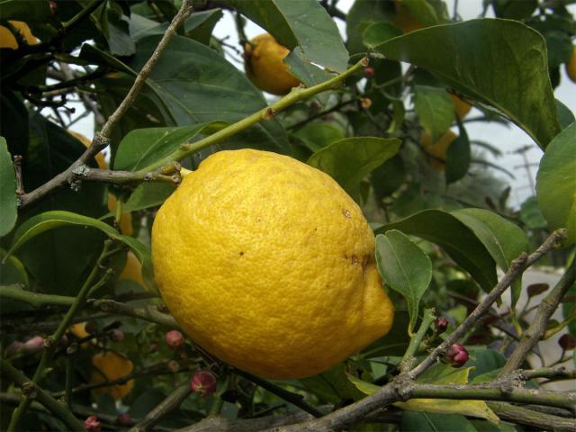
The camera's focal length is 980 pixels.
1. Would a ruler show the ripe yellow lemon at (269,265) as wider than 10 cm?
no
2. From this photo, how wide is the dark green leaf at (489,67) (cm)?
3.7 cm
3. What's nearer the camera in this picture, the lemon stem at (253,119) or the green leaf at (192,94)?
the lemon stem
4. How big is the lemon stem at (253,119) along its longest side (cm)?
10.0 cm
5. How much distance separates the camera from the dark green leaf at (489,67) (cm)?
41.4 cm
